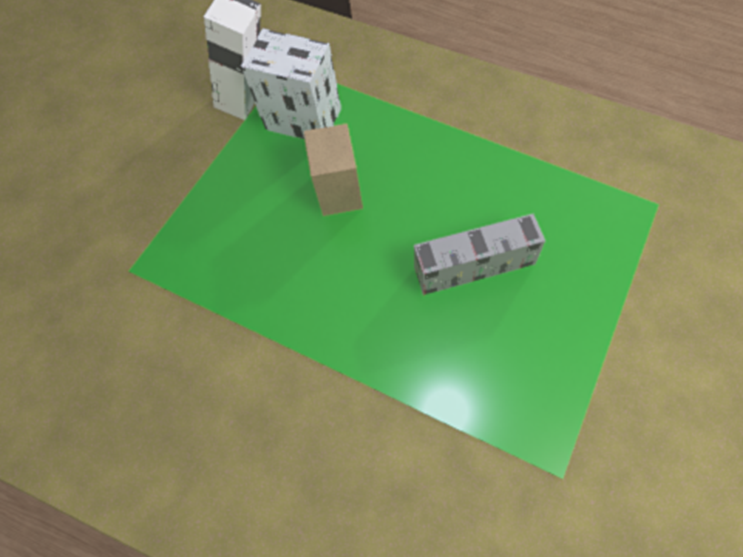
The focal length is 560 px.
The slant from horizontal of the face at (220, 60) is 90 degrees.
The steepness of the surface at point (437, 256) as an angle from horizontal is 0 degrees.
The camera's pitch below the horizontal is 65 degrees.
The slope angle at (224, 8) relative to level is 16 degrees.
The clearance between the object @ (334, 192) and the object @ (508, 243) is 11 cm.
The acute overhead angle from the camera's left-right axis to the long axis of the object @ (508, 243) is 15 degrees.
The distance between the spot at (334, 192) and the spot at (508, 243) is 22 cm.
